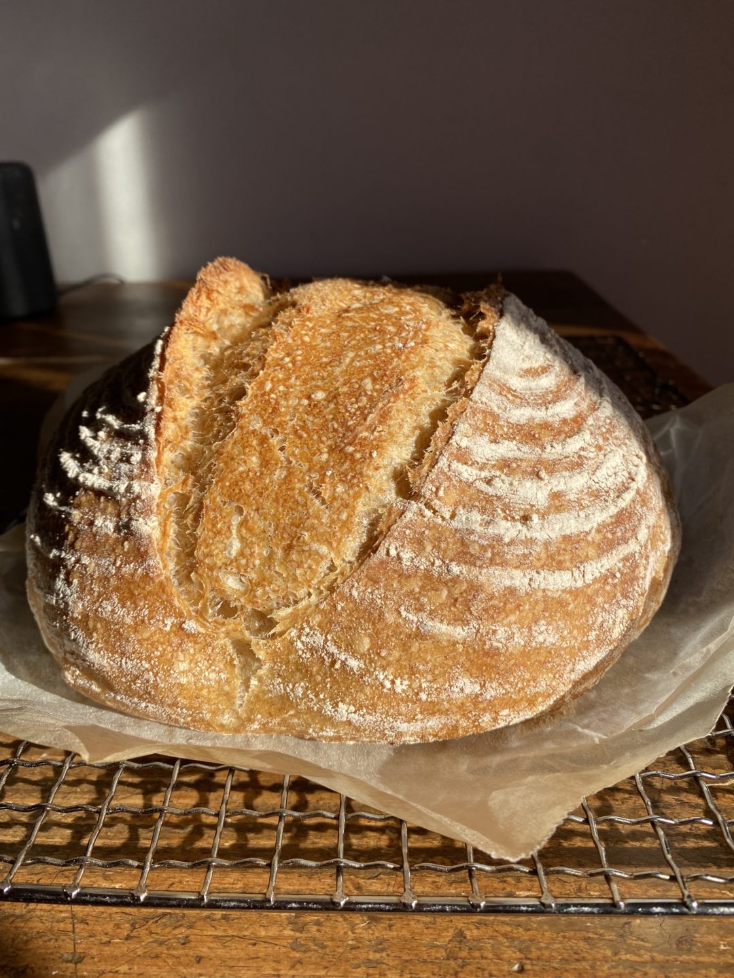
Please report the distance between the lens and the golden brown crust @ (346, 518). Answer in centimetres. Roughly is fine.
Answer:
I'd say 40 centimetres.
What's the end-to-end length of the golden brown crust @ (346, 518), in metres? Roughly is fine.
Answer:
Probably 0.22 metres.
